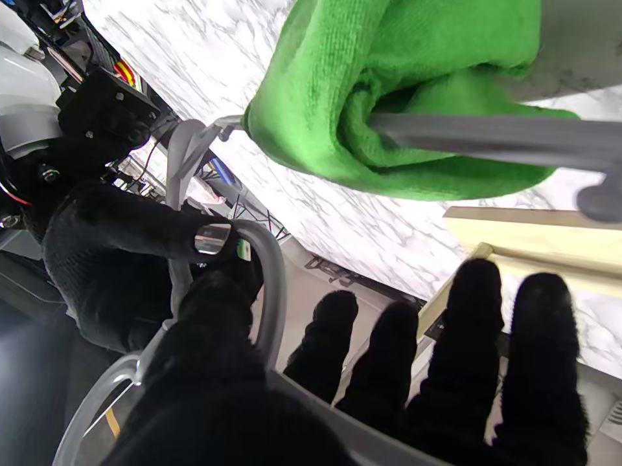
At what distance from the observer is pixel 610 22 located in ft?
0.480

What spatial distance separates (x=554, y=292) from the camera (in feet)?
0.343

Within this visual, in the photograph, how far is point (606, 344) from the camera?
1.070 ft

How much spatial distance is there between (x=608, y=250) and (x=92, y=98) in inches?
12.95

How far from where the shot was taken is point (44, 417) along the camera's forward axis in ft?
14.032

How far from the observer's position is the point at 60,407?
4.457 meters

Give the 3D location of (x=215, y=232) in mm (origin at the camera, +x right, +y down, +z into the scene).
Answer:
(-39, 0, 149)

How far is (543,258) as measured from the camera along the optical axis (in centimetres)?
27.4

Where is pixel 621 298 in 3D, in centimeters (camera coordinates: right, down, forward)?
(23.2, 4.8, 24.2)

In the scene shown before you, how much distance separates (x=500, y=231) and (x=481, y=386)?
8.86 inches

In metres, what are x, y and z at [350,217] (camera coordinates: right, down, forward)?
(0.064, -0.024, 0.567)

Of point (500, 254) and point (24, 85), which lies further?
point (500, 254)

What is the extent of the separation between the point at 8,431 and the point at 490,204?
5.461 m

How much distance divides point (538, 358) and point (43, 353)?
6101 mm

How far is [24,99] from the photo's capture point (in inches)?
8.11

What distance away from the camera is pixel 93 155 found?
21.8 cm

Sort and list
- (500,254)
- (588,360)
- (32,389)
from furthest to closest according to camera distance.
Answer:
(32,389), (588,360), (500,254)

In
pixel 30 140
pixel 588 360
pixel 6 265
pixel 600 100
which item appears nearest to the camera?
pixel 600 100

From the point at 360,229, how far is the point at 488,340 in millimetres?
475

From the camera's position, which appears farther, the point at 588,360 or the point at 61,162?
the point at 588,360

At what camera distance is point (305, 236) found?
2.921ft

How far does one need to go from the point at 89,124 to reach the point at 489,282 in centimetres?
22.0

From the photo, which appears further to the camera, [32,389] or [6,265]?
[6,265]
